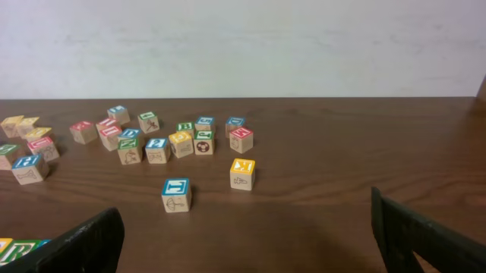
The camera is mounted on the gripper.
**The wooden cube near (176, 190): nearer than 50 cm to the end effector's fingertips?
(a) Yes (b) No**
a

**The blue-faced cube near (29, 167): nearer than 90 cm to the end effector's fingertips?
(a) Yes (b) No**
a

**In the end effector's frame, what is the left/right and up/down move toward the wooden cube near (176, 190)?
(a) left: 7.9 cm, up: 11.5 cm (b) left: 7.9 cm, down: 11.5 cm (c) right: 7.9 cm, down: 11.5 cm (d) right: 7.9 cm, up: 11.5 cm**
b

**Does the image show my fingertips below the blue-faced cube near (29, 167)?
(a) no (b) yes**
b

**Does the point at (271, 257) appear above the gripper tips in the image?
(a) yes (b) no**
b

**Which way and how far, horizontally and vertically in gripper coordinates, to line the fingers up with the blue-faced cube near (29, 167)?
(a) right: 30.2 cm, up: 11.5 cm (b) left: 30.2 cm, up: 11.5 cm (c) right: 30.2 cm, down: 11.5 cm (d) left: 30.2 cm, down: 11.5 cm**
d

